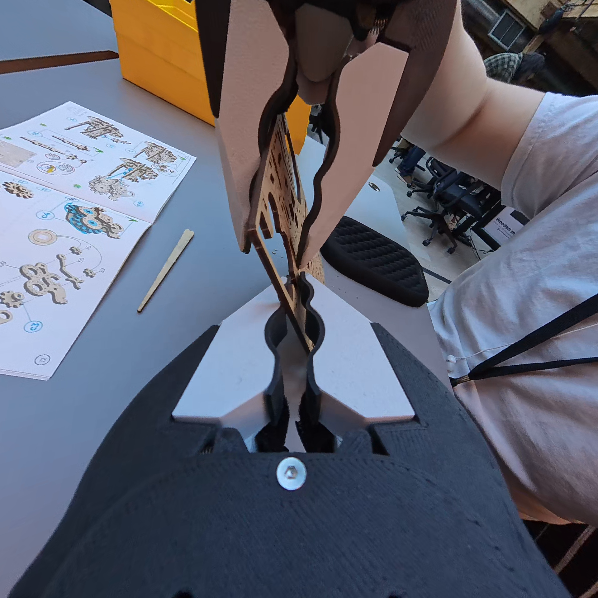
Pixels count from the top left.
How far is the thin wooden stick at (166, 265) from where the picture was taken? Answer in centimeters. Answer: The camera sees the thin wooden stick at (166, 265) at a depth of 21.6cm.
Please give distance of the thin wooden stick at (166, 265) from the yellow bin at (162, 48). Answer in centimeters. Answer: The vector from the thin wooden stick at (166, 265) to the yellow bin at (162, 48) has a length of 34.3cm.
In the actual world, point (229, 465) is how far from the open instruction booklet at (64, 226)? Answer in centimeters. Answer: The vector from point (229, 465) to the open instruction booklet at (64, 226) has a length of 23.4cm.
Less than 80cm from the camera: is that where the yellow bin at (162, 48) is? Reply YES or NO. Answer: YES
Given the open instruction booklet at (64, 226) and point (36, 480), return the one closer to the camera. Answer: Of the two, the open instruction booklet at (64, 226) and point (36, 480), the one nearest the camera is point (36, 480).
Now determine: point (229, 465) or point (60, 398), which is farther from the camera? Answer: Between point (229, 465) and point (60, 398), the greater distance from the camera belongs to point (60, 398).
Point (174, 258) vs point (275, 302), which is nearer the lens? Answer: Out of point (174, 258) and point (275, 302), closest to the camera is point (275, 302).
